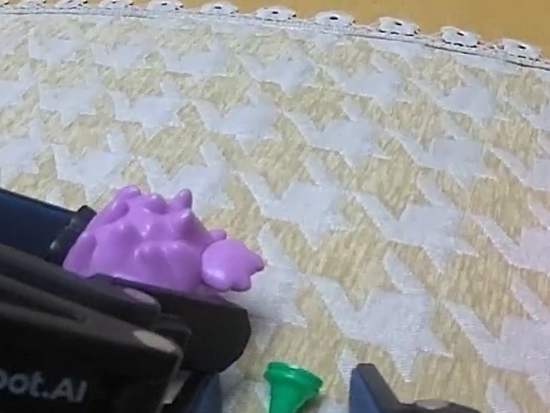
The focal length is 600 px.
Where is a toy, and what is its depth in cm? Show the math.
Pixel: (155, 240)
Endpoints: (90, 225), (256, 252)
Size in pixels = √((256 − 90)² + (252 − 225)²) = 168 px
Physical size ≈ 4.7 cm
Distance = focal length × physical size / size in pixels = 600 × 4.7 / 168 = 16.8 cm
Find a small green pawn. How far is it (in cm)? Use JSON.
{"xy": [288, 403], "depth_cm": 16.1}
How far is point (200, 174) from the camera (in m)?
0.237
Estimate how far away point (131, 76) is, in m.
0.290
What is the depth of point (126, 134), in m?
0.257
